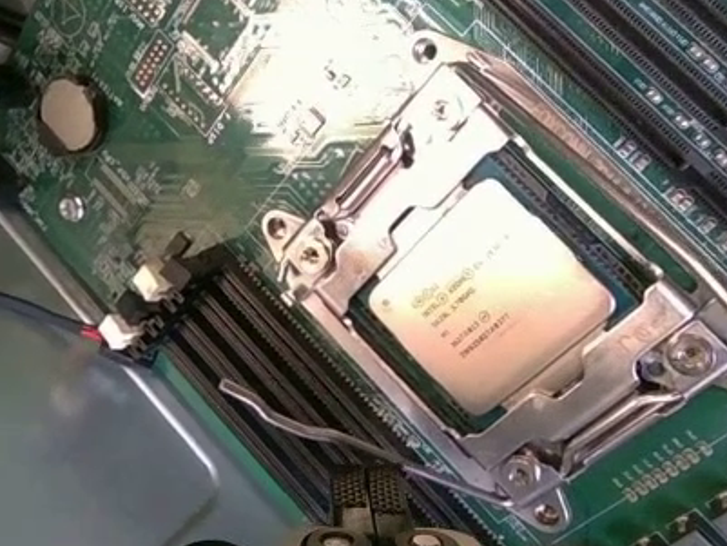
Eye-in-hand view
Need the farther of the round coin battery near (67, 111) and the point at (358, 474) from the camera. The round coin battery near (67, 111)
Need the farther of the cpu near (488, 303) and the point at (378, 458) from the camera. The point at (378, 458)
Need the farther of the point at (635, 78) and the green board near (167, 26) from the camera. The green board near (167, 26)
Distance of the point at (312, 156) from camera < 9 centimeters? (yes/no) No
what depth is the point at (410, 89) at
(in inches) 6.1 inches
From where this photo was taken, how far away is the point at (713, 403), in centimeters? 14.8 centimeters
